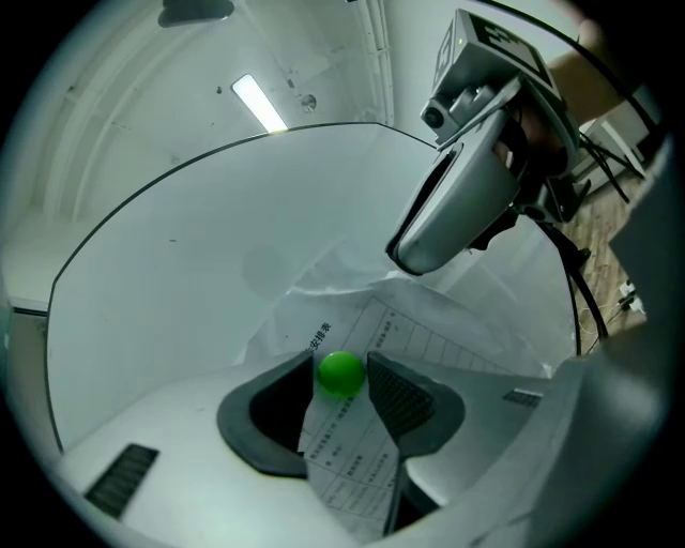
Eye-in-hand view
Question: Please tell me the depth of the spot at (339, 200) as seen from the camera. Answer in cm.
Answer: 19.2

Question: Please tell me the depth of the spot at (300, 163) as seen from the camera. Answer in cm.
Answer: 23.8

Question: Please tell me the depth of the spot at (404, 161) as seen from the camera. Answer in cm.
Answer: 30.4

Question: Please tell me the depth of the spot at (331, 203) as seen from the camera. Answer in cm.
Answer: 18.7

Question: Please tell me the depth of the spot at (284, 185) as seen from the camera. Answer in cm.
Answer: 19.9

